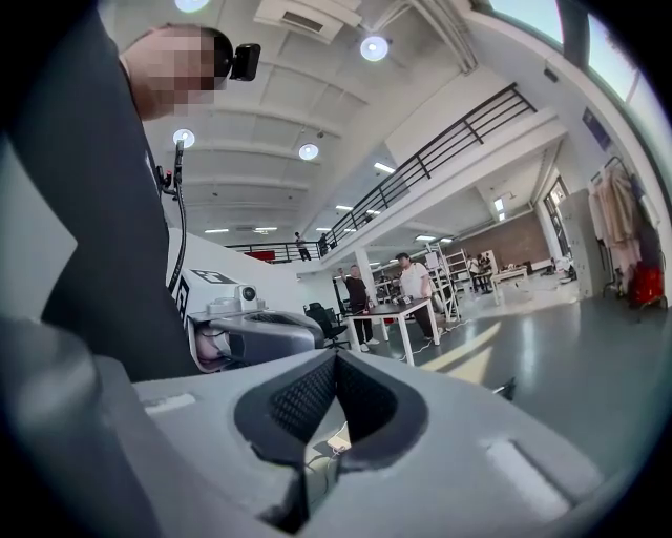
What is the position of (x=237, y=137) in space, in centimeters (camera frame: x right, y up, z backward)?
(-296.0, 394.5, -344.5)

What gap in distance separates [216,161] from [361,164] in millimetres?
4699

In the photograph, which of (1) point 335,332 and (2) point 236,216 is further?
(2) point 236,216

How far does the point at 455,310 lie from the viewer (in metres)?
3.152

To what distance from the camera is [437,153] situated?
2546 mm

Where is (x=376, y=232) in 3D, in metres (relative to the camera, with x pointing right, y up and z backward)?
(1.026, 0.973, -4.059)

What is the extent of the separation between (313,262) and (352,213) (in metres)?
2.455

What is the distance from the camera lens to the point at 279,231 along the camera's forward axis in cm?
844.5

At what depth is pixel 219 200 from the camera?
5.282m

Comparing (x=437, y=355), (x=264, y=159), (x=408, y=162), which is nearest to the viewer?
(x=437, y=355)

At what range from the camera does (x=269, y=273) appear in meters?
4.145

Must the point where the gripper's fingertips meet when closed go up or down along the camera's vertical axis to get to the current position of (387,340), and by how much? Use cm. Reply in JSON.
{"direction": "down", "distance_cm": 139.0}

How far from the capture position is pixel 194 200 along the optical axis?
4.682 m

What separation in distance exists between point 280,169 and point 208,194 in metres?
3.002

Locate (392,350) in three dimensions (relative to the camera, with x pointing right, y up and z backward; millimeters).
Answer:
(925, -1366, -2446)

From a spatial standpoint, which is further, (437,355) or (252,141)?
(252,141)

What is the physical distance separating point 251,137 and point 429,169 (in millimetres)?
5003

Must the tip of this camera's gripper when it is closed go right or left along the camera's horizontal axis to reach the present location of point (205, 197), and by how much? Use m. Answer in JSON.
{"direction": "left", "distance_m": 5.120}

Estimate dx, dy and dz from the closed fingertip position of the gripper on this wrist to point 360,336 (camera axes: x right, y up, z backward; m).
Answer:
(0.467, -1.274, -2.884)

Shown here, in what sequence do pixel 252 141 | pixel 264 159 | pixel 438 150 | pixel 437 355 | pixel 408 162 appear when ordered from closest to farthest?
pixel 437 355 → pixel 438 150 → pixel 408 162 → pixel 252 141 → pixel 264 159

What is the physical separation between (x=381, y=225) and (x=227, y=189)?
5772 mm

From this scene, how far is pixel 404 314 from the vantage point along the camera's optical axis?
1.794 meters

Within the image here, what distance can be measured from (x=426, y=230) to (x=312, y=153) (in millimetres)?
4150

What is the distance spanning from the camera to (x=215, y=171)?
13.582ft

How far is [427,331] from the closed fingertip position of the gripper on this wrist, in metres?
3.091

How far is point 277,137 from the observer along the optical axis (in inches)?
155.02
